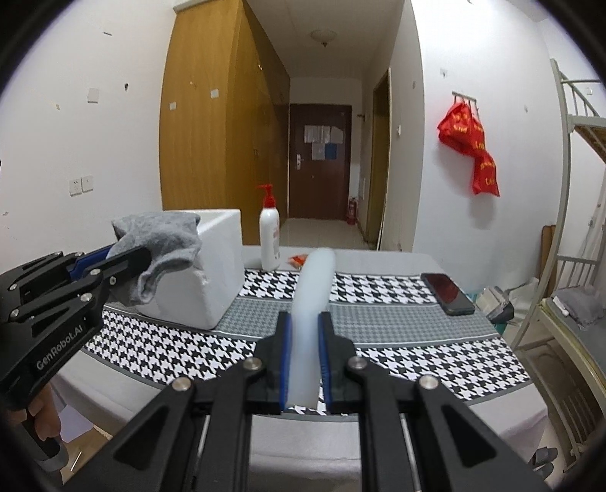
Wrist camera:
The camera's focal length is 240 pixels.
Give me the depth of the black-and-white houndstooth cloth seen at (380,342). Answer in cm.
32.2
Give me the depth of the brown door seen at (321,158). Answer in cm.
375.6
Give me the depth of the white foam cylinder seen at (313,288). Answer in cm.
13.3
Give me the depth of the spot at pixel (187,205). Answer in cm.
158.4
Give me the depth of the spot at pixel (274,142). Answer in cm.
281.0
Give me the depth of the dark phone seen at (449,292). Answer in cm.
42.8
